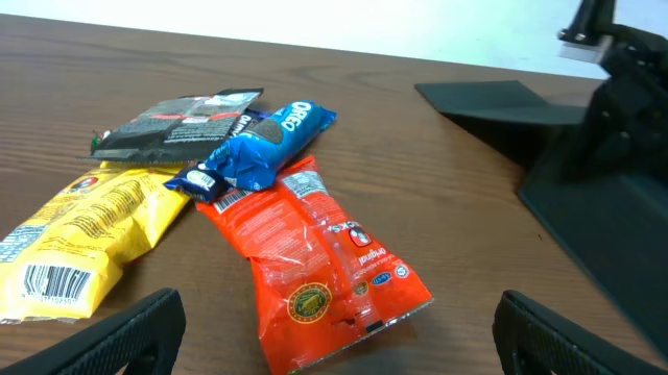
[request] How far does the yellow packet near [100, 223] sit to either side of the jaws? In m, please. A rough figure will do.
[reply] 0.15 to the left
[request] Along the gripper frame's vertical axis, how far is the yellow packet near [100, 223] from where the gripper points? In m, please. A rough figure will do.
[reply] 0.04 down
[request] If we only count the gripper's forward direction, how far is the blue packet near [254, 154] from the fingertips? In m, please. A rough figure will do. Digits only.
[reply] 0.17
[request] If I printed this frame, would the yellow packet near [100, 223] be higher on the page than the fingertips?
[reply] yes
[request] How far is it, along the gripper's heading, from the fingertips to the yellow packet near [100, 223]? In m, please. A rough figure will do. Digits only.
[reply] 0.11
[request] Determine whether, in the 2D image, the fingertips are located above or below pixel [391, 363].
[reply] above
